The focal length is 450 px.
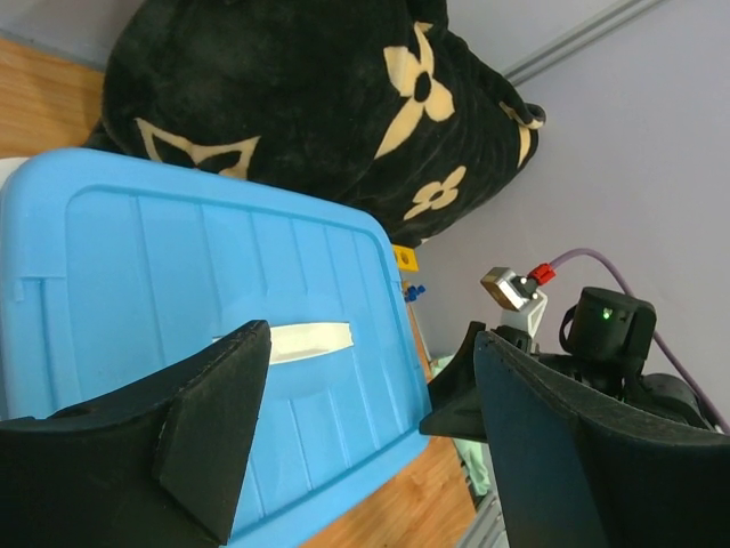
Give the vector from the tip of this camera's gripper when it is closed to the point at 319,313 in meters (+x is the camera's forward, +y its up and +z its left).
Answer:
(0.204, -0.009, 0.040)

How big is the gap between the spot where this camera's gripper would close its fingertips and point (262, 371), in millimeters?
36

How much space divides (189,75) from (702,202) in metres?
0.720

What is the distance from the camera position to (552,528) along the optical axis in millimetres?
82

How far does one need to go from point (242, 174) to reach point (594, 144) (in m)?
0.594

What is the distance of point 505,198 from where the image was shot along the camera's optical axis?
0.833m

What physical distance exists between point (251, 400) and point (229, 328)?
0.508ft

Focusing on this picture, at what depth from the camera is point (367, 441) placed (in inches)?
13.62

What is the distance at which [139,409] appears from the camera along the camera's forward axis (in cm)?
7.4

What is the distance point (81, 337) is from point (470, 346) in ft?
1.143

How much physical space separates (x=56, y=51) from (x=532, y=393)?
0.563 m

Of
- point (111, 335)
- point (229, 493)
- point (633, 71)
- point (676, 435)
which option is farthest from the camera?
point (633, 71)

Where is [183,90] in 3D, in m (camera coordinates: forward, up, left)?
(0.409, 0.173, 0.175)

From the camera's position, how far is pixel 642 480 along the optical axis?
55 mm

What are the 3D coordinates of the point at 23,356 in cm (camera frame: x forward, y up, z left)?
(18.4, -3.3, 14.6)

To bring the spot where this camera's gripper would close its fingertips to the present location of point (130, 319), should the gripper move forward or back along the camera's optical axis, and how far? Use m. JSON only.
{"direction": "forward", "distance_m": 0.076}

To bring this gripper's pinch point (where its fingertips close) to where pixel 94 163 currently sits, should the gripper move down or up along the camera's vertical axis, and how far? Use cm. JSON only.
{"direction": "up", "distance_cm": 8.0}

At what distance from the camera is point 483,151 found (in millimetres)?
646

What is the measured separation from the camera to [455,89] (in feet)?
1.783

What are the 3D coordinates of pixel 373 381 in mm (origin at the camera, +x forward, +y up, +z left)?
(382, -89, -1)

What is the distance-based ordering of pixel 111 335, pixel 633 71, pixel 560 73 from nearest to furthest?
pixel 111 335 < pixel 633 71 < pixel 560 73

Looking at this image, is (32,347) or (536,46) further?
(536,46)

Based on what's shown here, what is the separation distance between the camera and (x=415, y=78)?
46.4cm

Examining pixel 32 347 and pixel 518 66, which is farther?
pixel 518 66

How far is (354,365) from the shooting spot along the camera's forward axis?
1.204ft

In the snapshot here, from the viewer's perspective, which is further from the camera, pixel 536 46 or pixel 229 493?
pixel 536 46

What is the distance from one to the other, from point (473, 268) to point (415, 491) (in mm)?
419
